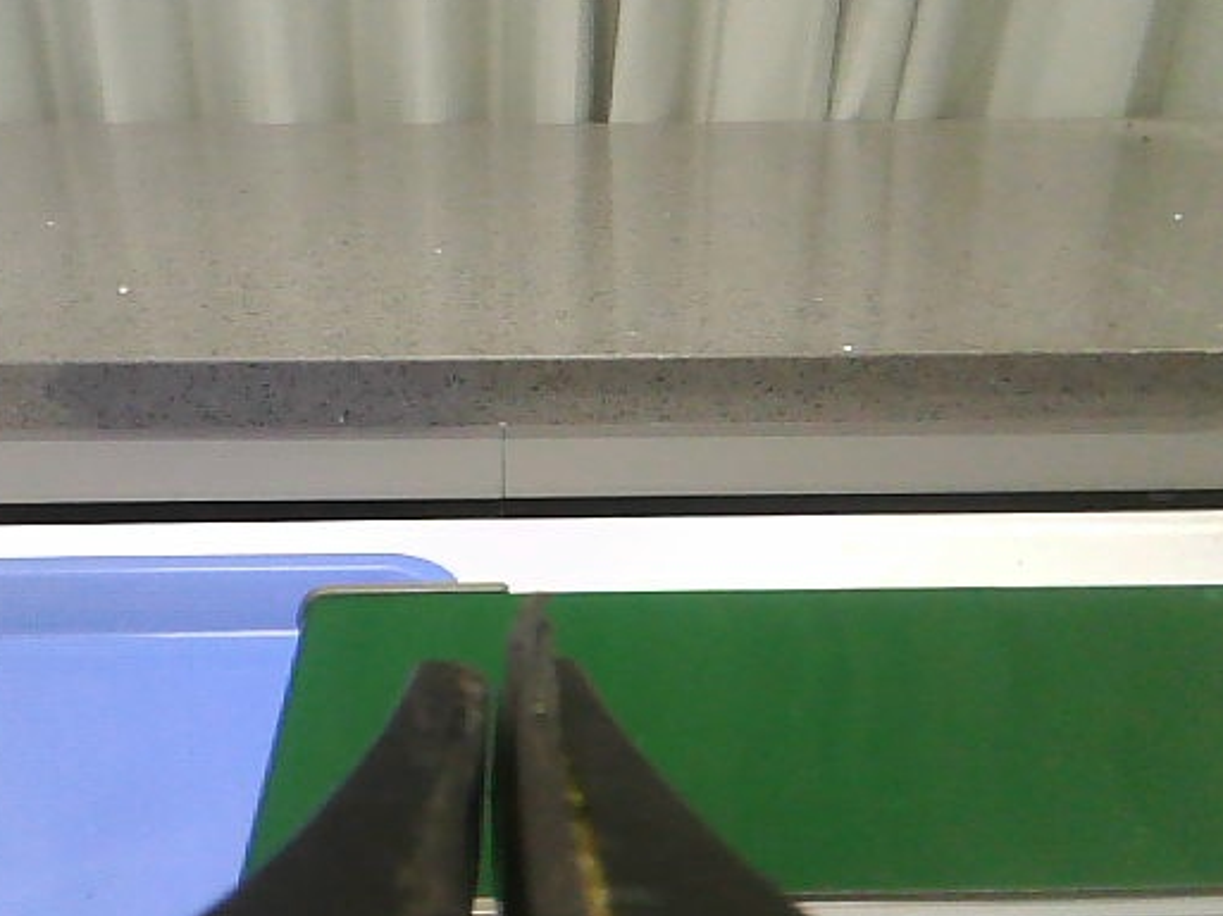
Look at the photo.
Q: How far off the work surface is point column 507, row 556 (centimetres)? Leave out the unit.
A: 0.0
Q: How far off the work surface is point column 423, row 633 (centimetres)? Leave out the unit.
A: 6.6
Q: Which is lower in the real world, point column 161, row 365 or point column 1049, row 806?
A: point column 1049, row 806
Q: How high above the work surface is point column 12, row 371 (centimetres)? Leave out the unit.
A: 8.8
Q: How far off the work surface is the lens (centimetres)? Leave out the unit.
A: 31.9
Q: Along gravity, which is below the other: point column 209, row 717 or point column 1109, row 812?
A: point column 209, row 717
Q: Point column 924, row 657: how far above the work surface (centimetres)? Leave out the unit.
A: 6.9
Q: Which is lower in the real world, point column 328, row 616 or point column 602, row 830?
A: point column 328, row 616
